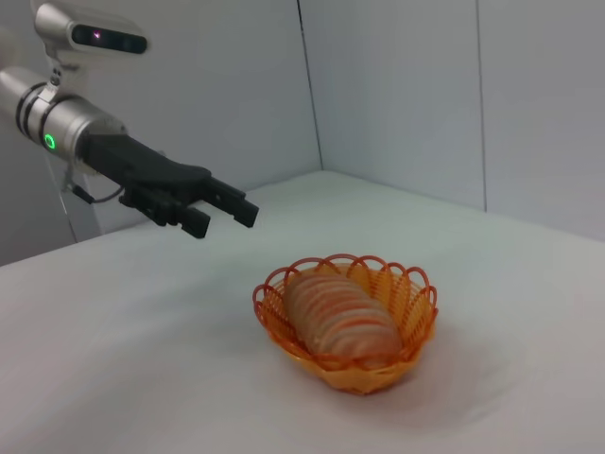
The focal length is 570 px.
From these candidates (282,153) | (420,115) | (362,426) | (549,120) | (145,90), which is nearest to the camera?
(362,426)

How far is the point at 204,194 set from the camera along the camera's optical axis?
18.77 inches

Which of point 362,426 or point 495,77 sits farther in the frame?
point 495,77

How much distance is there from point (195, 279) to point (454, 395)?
1.178 feet

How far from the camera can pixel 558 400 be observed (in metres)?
0.376

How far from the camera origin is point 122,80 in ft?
2.844

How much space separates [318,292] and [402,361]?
0.319 feet

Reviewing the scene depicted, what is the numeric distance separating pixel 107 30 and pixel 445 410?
38.1 centimetres

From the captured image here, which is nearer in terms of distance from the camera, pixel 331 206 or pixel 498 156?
pixel 498 156

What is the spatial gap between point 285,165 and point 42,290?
47.2cm

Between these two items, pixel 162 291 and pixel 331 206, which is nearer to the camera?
pixel 162 291

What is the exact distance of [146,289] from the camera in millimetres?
658

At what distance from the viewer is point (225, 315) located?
567 millimetres

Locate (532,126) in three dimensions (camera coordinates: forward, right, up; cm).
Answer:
(60.9, 23.6, 10.8)

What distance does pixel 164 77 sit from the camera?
0.895 m

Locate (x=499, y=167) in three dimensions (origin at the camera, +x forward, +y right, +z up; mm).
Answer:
(668, 222, 70)

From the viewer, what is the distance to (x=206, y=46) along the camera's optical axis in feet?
3.003

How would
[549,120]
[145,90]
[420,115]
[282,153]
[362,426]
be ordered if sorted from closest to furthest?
[362,426], [549,120], [420,115], [145,90], [282,153]

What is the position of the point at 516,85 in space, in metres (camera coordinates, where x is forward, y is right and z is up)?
(0.612, 0.220, 0.151)

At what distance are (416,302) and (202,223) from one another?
18.0cm

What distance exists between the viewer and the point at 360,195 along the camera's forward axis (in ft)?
2.848

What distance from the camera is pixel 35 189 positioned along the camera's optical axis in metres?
1.264

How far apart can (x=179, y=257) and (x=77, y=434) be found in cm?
33.3
